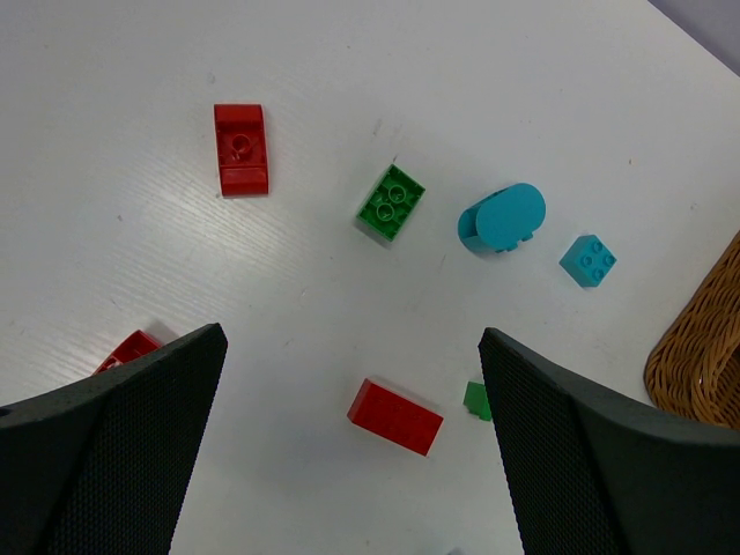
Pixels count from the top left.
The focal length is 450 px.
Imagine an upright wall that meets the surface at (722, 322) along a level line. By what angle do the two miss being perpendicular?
Roughly 79°
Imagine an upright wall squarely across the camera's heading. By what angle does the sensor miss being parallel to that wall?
Roughly 75°
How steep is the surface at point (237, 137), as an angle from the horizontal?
Roughly 9°
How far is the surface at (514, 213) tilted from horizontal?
Roughly 1°
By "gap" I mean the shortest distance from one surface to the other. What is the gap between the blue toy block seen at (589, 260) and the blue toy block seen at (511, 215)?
Roughly 50 mm
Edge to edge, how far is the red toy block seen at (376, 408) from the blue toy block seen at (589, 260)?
Roughly 162 mm
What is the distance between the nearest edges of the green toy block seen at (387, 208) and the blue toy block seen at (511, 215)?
Roughly 36 mm
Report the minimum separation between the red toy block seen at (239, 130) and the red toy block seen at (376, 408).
Roughly 148 mm
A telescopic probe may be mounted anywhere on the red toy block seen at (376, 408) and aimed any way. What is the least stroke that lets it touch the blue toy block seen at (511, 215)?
Roughly 121 mm
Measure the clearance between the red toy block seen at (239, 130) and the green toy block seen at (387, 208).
Roughly 65 mm
